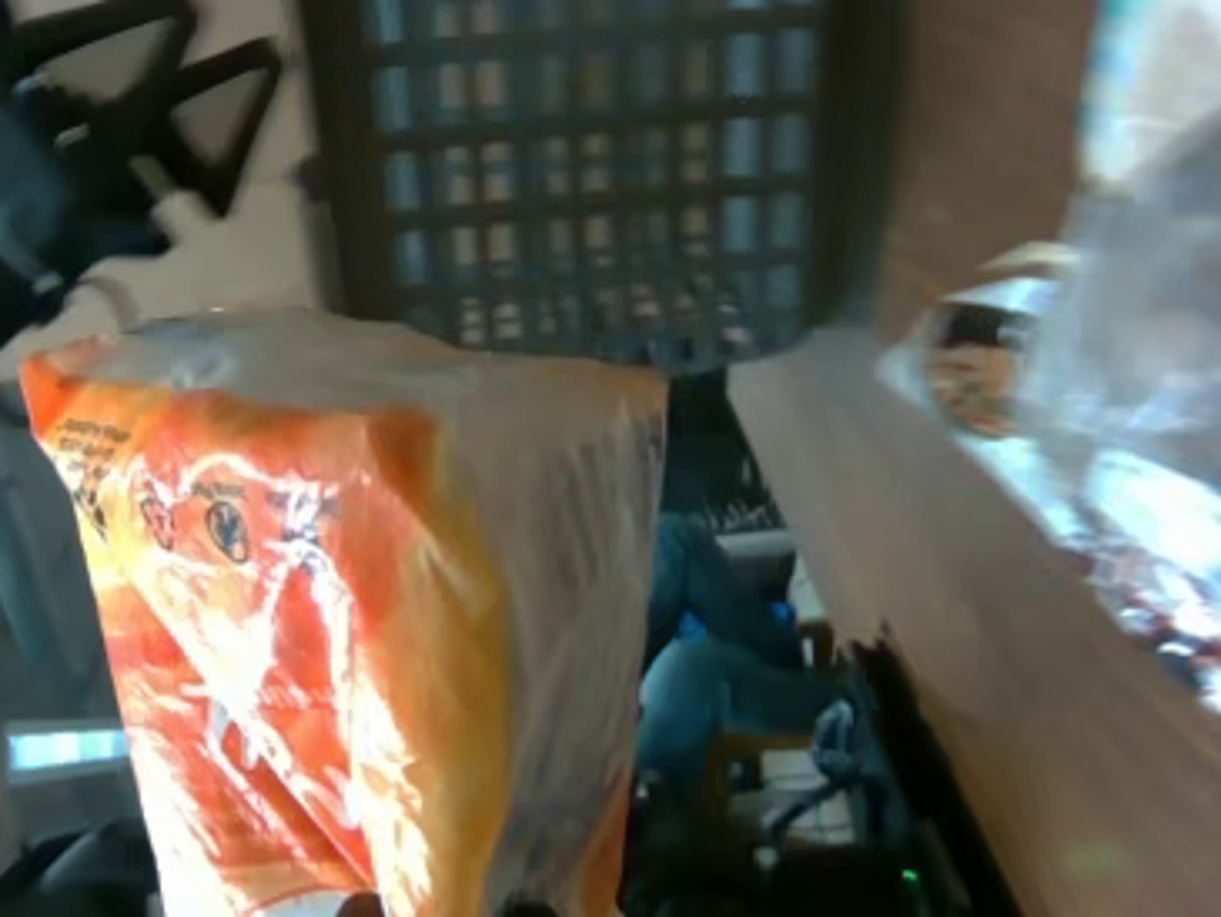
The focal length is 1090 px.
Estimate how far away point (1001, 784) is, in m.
0.441
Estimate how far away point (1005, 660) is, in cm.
43.4
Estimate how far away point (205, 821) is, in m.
0.104
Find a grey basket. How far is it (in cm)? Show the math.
Pixel: (600, 115)
Edges: (319, 167), (871, 167)
Size in pixels = 871 - 319 = 552 px
Real size ≈ 26.5 cm
Distance = focal length × real size / size in pixels = 1090 × 26.5 / 552 = 52.3 cm
